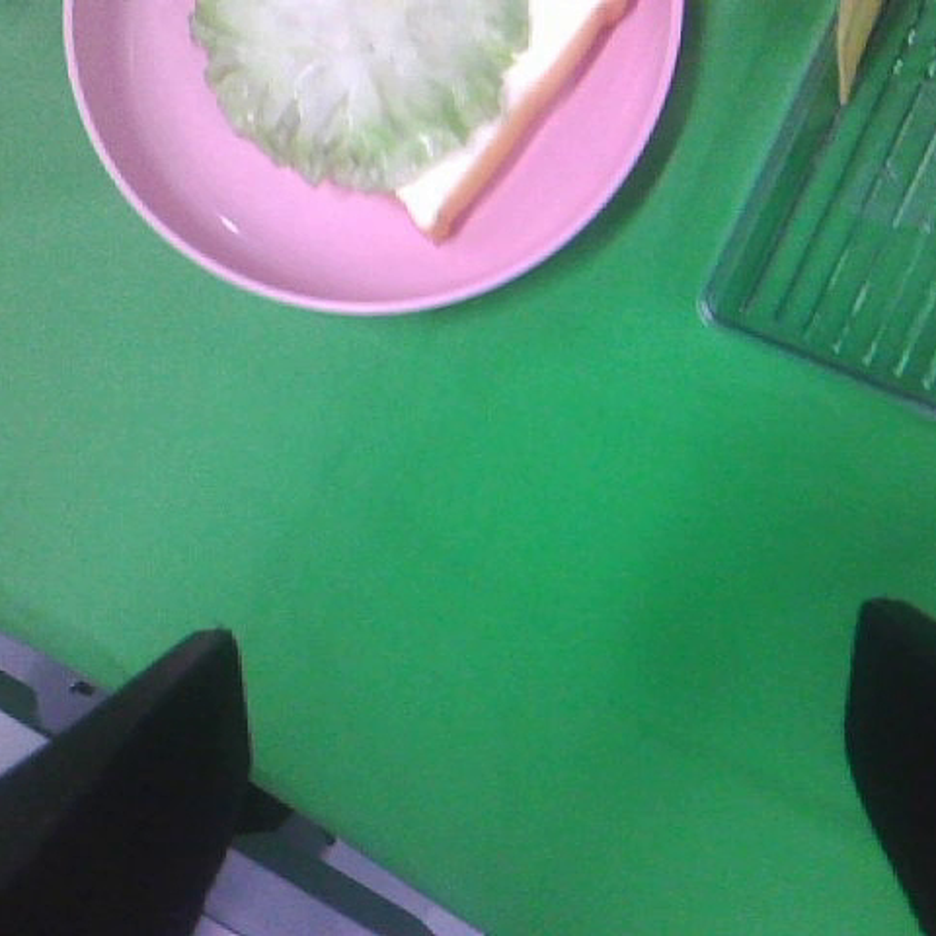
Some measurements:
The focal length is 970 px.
Q: If the hand keeps moving straight where it points, how far until the fingertips are level with the bread at 570,28? [m] Roughly is fine.
A: 0.25
Q: Does reaching the bread at 570,28 mean moving the hand left or right?
A: right
